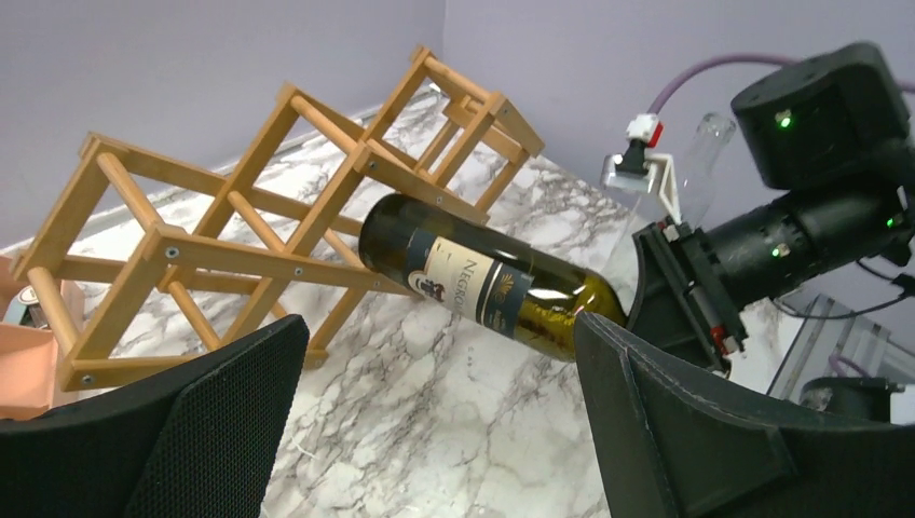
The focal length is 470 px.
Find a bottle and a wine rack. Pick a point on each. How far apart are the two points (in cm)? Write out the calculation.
Bottle: at (509, 286), depth ≈ 33.7 cm
Wine rack: at (182, 261), depth ≈ 29.4 cm
Difference in the image plane ≈ 21.2 cm
Depth difference = 33.7 - 29.4 = 4.3 cm
Total distance = √(difference in the image plane² + depth difference²) = √(21.2² + 4.3²) = 21.6 cm
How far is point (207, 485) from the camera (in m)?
0.090
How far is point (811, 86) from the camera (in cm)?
25.0
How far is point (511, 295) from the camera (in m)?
0.336
